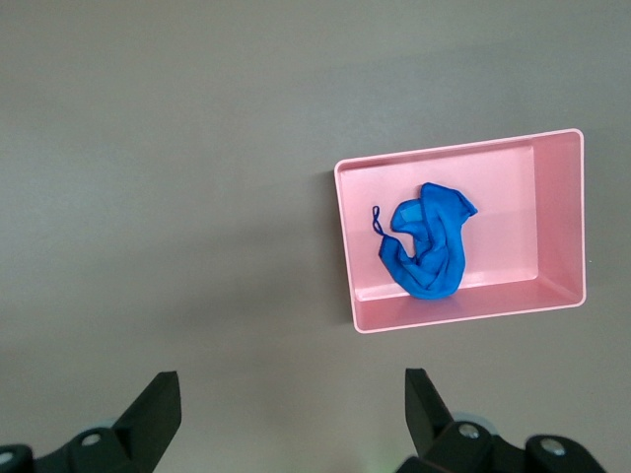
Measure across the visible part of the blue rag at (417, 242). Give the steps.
True span ~ 16.9 cm
Edge pixels: (407, 290), (430, 183)
Apparent span = sqrt((430 - 407)**2 + (290 - 183)**2) = 109 px
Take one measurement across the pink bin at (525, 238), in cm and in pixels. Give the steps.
True span ~ 33.4 cm
Edge pixels: (345, 246), (582, 216)
Apparent span = sqrt((582 - 345)**2 + (246 - 216)**2) = 239 px
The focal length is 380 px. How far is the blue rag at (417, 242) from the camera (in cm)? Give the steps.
Distance from the camera = focal length * true span / apparent span = 380 * 16.9 / 109 = 58.9 cm
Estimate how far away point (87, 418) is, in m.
0.68
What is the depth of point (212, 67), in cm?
56.9
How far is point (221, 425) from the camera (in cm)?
67.7
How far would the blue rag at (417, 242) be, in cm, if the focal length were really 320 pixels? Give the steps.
Distance from the camera = focal length * true span / apparent span = 320 * 16.9 / 109 = 49.6 cm
